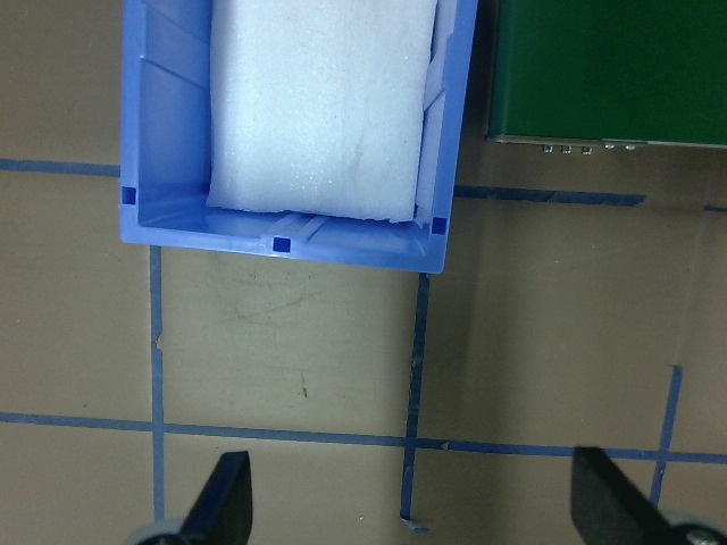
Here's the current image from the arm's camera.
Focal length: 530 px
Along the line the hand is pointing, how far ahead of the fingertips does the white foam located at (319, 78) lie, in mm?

263mm

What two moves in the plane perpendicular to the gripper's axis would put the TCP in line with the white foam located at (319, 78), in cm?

Left 5.0cm, up 17.8cm

